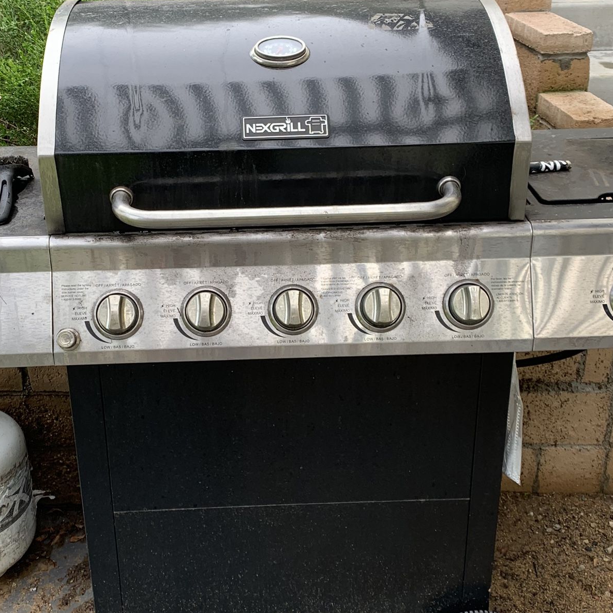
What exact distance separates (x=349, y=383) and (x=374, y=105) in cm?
62

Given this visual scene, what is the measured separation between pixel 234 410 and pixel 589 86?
8.48 feet

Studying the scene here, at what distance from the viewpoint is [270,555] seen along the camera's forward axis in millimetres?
2215

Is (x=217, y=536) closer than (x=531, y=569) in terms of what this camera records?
Yes

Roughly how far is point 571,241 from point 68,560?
1882 millimetres

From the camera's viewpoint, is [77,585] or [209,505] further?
[77,585]

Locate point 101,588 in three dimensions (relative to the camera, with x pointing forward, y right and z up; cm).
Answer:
(221, -51, -71)

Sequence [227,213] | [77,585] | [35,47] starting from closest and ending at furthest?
[227,213], [77,585], [35,47]

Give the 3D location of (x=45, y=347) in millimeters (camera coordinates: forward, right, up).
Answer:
(1729, -513, -80)

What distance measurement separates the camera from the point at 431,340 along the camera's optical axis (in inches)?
70.4

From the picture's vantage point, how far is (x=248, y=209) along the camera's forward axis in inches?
67.7

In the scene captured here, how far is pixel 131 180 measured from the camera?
5.71 ft

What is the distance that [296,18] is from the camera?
1.96m

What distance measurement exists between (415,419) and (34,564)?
4.70 feet

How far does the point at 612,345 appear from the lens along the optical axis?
6.07 feet

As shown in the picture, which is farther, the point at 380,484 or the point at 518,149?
the point at 380,484

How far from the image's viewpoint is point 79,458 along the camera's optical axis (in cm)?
206

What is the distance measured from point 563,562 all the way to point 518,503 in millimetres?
281

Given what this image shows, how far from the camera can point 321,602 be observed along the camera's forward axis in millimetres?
2283

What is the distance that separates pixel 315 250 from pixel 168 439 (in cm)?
61

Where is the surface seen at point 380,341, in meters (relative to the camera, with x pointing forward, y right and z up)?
(1.78, 0.15, -0.07)

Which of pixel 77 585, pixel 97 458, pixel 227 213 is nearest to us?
pixel 227 213

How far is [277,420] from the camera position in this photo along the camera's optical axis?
2.05 meters
